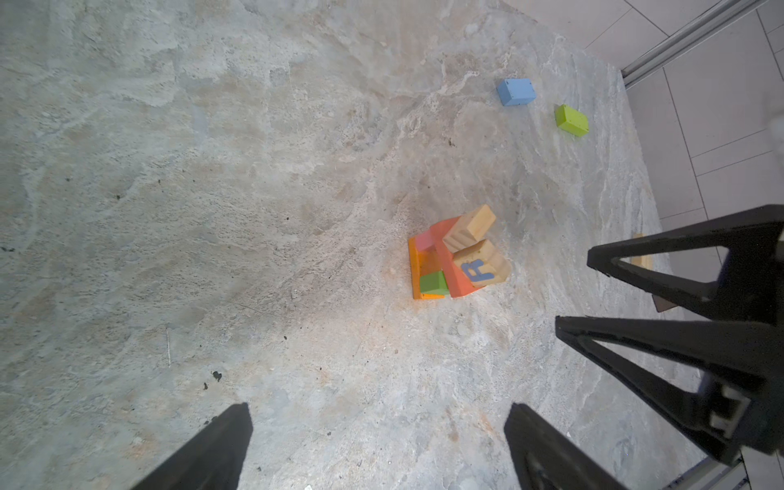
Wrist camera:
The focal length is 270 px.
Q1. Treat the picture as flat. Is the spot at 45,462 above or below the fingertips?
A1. below

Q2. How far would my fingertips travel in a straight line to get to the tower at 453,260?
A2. 5.9 in

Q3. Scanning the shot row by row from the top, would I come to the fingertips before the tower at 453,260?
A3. no

